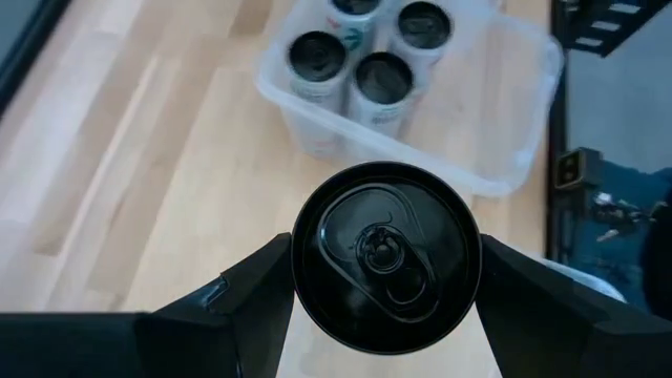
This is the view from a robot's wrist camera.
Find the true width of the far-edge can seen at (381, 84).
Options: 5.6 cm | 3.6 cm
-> 5.6 cm
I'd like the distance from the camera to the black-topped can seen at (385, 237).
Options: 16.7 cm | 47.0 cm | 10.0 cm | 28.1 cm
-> 10.0 cm
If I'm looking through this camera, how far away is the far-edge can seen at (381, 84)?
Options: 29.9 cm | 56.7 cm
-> 29.9 cm
